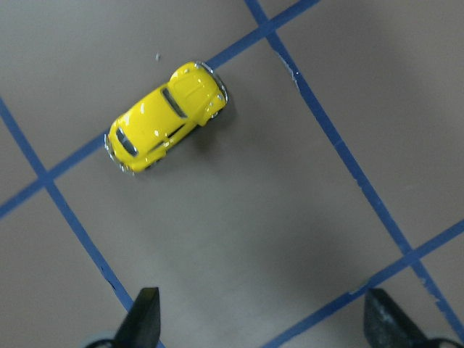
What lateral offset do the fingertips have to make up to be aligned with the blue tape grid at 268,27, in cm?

1.7 centimeters right

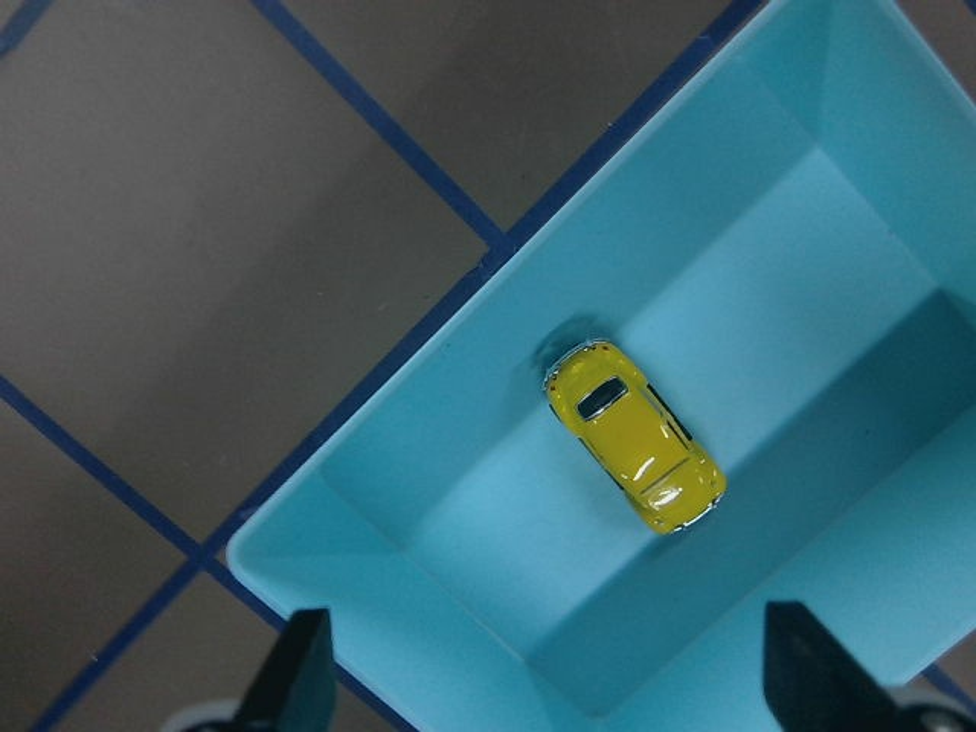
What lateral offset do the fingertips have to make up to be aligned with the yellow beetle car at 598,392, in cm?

3.7 centimeters right

